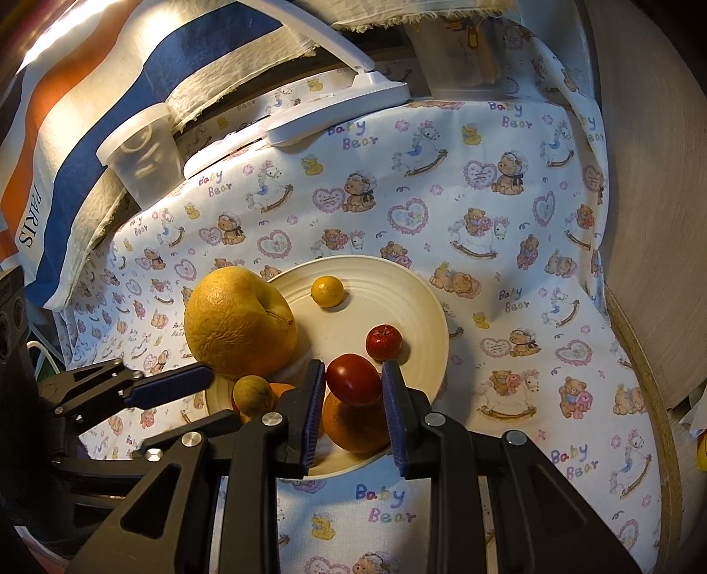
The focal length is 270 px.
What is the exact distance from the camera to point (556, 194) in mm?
181

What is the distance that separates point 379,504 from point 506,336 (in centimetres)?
17.0

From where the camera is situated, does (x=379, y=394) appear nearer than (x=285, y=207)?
Yes

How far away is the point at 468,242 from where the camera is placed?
0.22 metres

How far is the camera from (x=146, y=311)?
335mm

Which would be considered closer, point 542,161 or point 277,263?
point 542,161

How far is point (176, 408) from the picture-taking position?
0.21 m

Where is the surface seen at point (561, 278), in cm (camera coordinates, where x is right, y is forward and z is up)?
(21.6, 22.2, 2.1)

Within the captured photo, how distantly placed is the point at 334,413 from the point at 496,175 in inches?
8.29

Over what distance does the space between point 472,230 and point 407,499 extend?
0.21 meters

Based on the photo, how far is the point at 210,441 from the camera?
0.226ft

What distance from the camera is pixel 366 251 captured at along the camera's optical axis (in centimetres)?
25.7

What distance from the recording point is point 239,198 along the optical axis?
8.62 inches

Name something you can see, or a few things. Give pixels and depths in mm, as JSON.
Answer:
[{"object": "big yellow citrus", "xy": [238, 322], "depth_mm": 155}, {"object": "green-brown round fruit", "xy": [252, 395], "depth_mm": 129}, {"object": "orange", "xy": [353, 426], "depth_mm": 126}, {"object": "small yellow fruit", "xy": [327, 291], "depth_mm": 232}, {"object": "small red apple-like fruit", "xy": [383, 342], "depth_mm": 184}, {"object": "dark red tomato", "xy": [353, 379], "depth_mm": 115}]

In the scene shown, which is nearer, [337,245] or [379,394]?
[379,394]

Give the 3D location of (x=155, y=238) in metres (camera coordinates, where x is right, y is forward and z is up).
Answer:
(-0.229, 0.246, 0.069)

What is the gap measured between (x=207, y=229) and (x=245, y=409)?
19.6 cm

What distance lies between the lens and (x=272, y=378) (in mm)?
204
